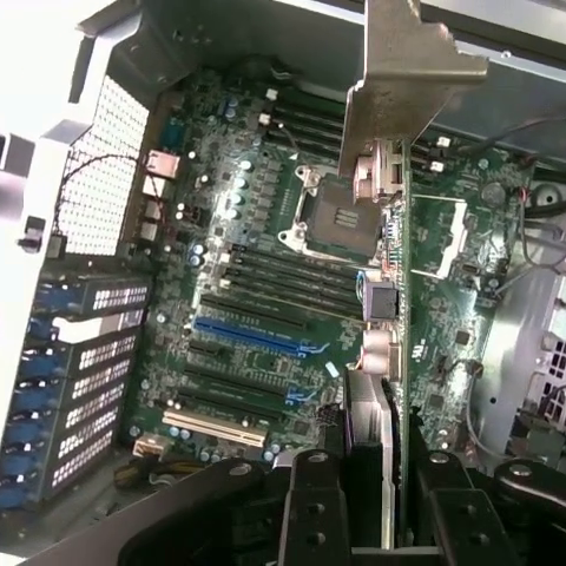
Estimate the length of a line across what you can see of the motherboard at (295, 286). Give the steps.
Real size ≈ 29.3 cm
Edges: (148, 255), (489, 327)
Size in pixels = √((489 − 148)² + (327 − 255)²) = 349 px
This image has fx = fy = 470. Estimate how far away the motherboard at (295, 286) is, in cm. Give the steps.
Distance = focal length × real size ÷ size in pixels = 470 × 29.3 ÷ 349 = 39.5 cm
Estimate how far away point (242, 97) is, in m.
0.382
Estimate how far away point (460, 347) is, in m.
0.396
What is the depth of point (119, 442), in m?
0.394
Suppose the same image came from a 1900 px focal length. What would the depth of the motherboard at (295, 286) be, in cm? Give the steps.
Distance = focal length × real size ÷ size in pixels = 1900 × 29.3 ÷ 349 = 159.5 cm
